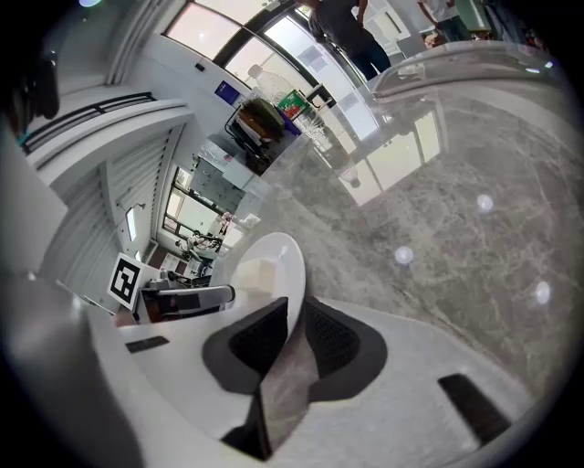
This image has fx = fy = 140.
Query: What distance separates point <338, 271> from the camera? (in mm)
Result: About 111 mm.
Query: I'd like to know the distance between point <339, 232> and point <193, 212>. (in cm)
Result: About 527.1 cm.
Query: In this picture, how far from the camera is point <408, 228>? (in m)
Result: About 0.083 m.
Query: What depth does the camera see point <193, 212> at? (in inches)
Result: About 161.1 in.
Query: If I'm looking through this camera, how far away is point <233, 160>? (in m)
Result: About 2.317 m.
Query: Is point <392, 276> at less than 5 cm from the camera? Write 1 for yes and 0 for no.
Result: 0
